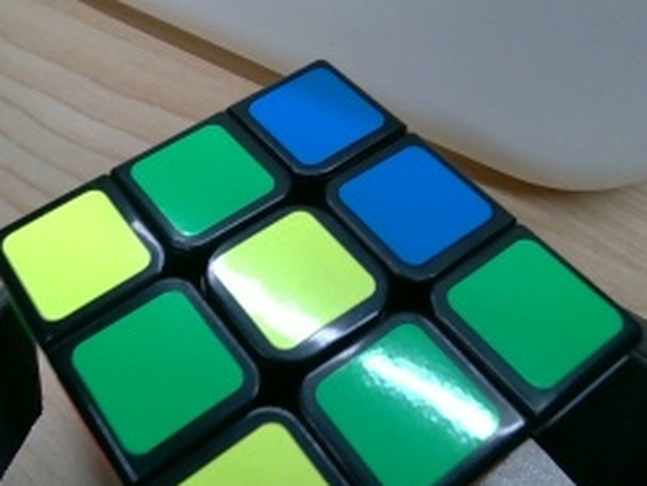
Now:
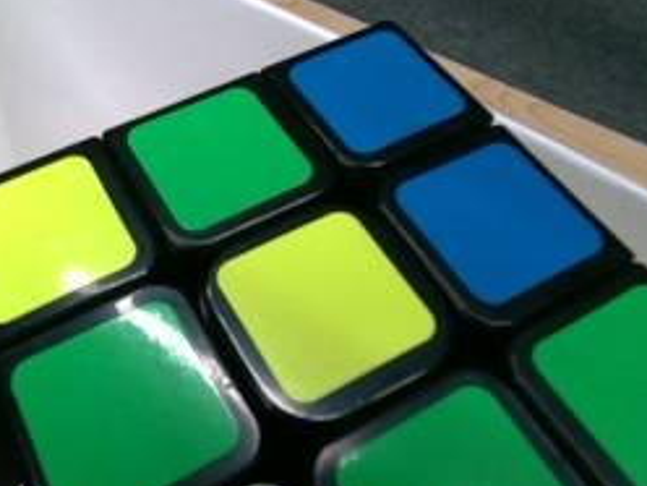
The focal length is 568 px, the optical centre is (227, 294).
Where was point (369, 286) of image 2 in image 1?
moved
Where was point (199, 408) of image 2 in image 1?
moved
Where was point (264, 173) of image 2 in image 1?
moved
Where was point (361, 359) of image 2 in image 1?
moved
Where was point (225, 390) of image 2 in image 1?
moved
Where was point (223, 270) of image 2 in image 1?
moved
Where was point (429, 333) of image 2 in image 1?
moved
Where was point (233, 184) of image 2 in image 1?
moved
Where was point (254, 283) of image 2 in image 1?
moved
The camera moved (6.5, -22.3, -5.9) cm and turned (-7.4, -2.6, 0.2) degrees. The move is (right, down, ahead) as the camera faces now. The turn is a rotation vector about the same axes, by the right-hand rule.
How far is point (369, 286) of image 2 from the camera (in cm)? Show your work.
In image 1: it moved, so can't triangulate
Depth ~ 6.9 cm
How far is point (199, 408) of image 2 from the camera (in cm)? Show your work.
In image 1: it moved, so can't triangulate
Depth ~ 6.3 cm
